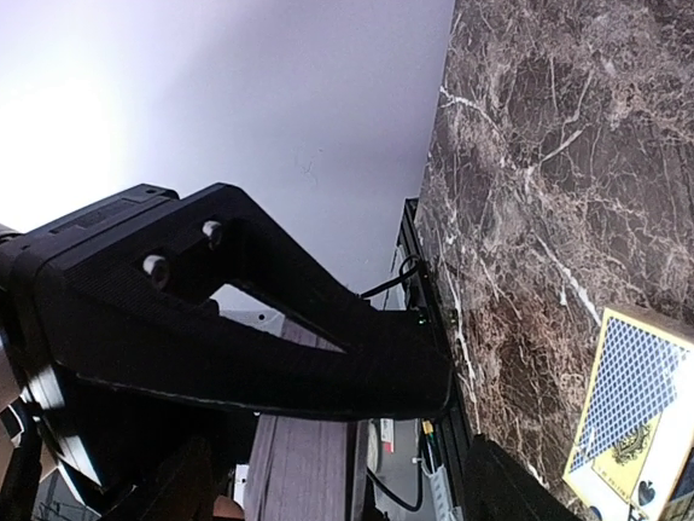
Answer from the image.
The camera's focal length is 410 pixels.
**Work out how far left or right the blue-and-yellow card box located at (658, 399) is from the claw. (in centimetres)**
11.6 right

